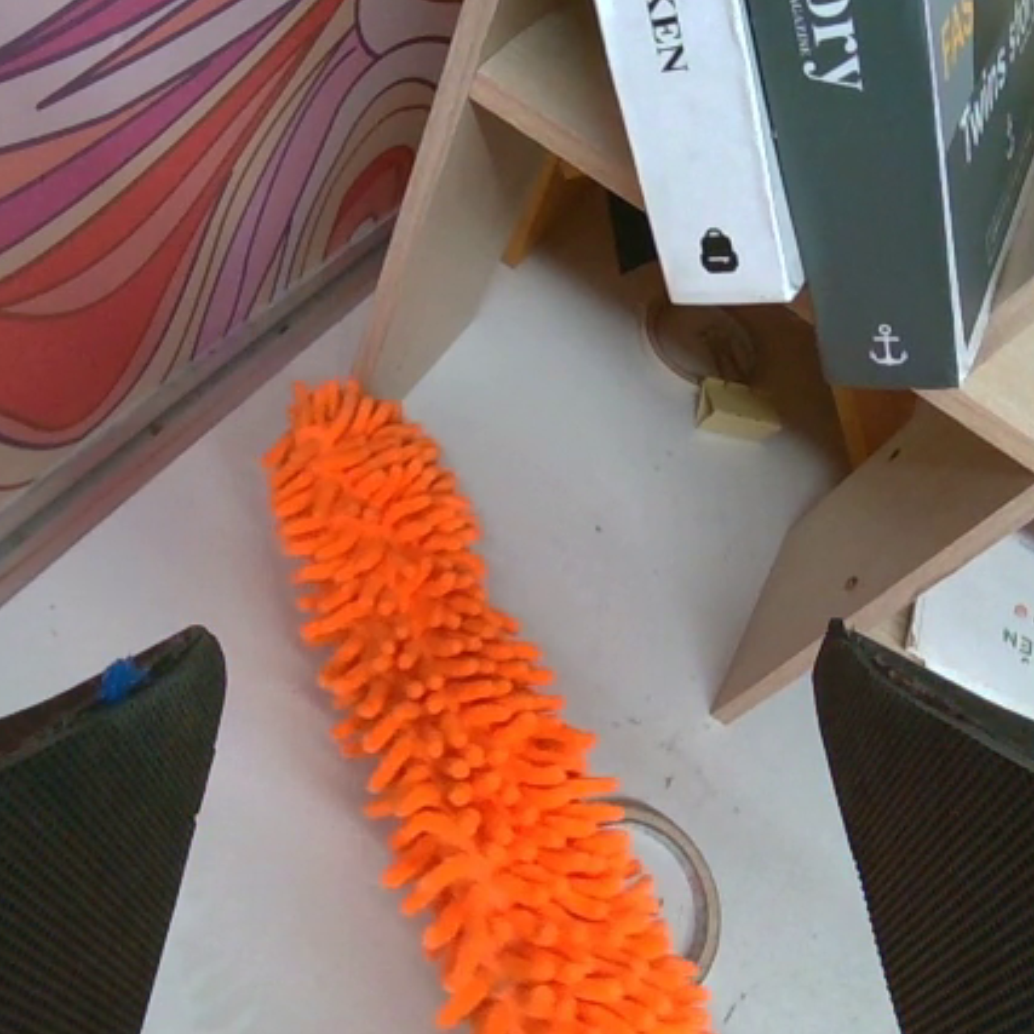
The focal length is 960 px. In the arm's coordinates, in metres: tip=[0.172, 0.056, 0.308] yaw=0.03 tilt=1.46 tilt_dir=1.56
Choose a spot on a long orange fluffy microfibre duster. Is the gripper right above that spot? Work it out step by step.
Long orange fluffy microfibre duster: pixel (579, 1001)
Going straight down, the gripper lands at: (274, 954)
Offset right in the picture ≈ 0.089 m
Offset up in the picture ≈ -0.026 m
Picture right, in the arm's axes = (cos(yaw), sin(yaw)) = (cos(0.03), sin(0.03)) = (1.000, 0.030)
Picture up, in the arm's axes = (-sin(yaw), cos(yaw)) = (-0.030, 1.000)
Move = offset right · picture right + offset up · picture up = 0.089 · (1.000, 0.030) + (-0.026) · (-0.030, 1.000) = (0.090, -0.023) m
New position = tip + move = (0.172, 0.056) + (0.090, -0.023) = (0.262, 0.033) m
Distance to move = √(0.090² + (-0.023)²) = 0.093 m
Lined up (within 0.02 m)? 0.093 ≥ 0.02, so no
